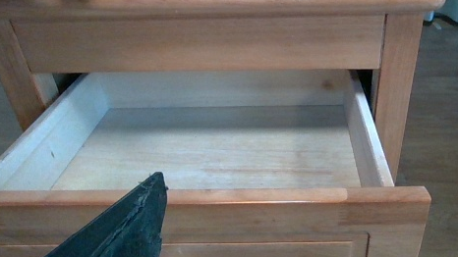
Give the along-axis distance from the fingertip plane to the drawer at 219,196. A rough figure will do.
12 cm
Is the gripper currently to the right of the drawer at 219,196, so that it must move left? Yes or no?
yes
